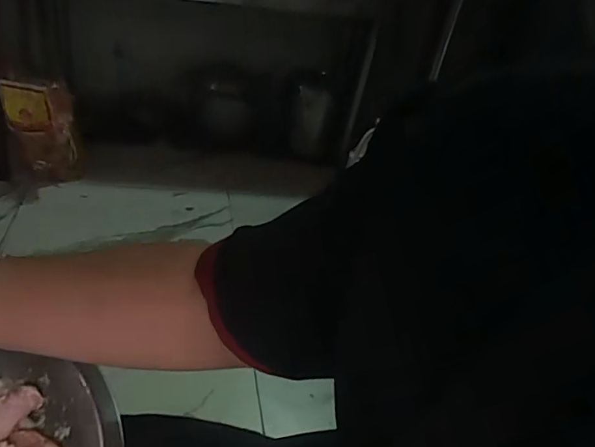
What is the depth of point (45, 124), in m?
1.359
